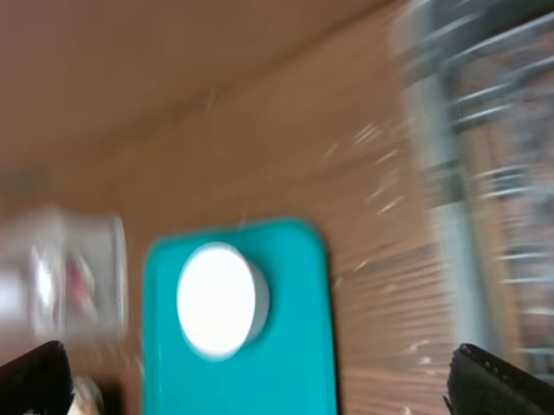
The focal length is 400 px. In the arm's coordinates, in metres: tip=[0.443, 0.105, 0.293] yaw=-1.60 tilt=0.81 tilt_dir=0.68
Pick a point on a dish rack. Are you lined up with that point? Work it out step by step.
Dish rack: at (544, 207)
Spot straight below the gripper: (459, 305)
Gap right in the picture ≈ 0.067 m
Gap up in the picture ≈ 0.078 m
Picture right, in the arm's axes = (cos(yaw), sin(yaw)) = (cos(-1.60), sin(-1.60)) = (-0.029, -1.000)
Picture up, in the arm's axes = (-sin(yaw), cos(yaw)) = (1.000, -0.029)
Move = gap right × picture right + gap up × picture up = 0.067 × (-0.029, -1.000) + 0.078 × (1.000, -0.029) = (0.076, -0.069) m
New position = tip + move = (0.443, 0.105) + (0.076, -0.069) = (0.519, 0.036) m
Length of the move = √(0.076² + (-0.069)²) = 0.103 m
Lined up (within 0.02 m)? 0.103 ≥ 0.02, so no
